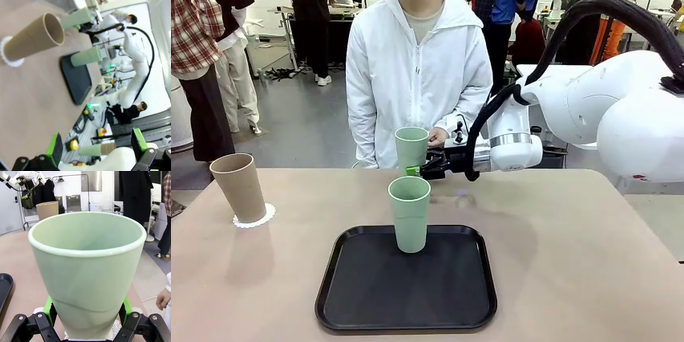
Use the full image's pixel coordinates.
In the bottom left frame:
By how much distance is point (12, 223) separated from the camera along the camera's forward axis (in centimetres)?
360.7

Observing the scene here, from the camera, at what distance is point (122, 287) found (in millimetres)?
76

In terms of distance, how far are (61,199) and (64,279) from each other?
12.648ft

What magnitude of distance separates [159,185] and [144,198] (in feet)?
3.876

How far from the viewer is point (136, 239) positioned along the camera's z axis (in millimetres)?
84

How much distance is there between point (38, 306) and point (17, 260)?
231mm

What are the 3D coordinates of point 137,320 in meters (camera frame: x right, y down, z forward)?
(0.040, 0.049, 0.085)

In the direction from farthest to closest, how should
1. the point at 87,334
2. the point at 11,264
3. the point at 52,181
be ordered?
the point at 52,181 > the point at 11,264 > the point at 87,334

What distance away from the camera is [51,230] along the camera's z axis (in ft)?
0.336

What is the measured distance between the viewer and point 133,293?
0.259 meters

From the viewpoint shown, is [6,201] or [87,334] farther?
[6,201]

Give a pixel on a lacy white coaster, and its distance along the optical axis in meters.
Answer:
(116, 327), 0.190 meters

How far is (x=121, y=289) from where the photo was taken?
76mm

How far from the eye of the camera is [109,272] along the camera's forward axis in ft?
0.200

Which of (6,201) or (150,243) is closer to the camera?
(150,243)

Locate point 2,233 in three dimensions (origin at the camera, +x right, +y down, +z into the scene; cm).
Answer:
(-278.3, -77.8, 366.0)

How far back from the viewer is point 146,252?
83.11 inches

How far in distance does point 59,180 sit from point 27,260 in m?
3.554
